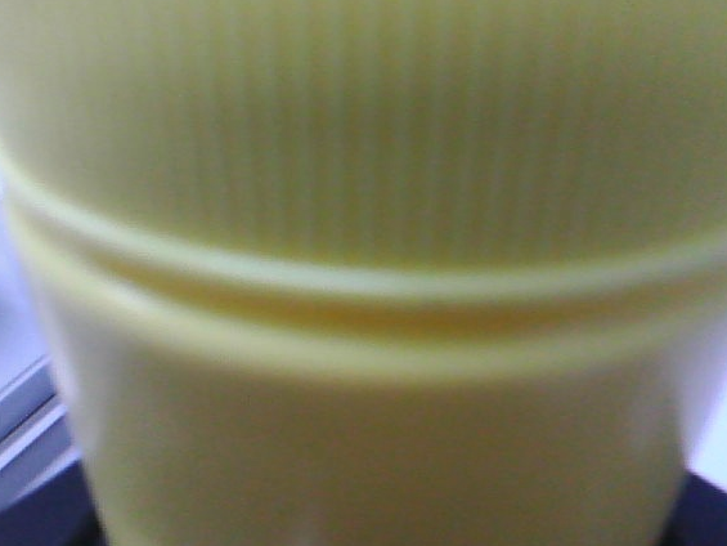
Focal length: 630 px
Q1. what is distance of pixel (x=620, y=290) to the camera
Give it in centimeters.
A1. 6.8 cm, roughly.

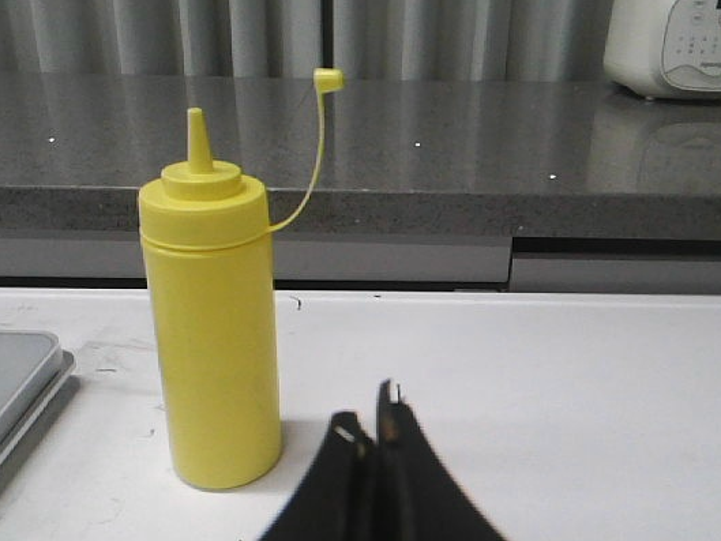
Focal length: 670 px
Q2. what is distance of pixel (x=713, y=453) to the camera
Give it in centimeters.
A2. 40.8 cm, roughly.

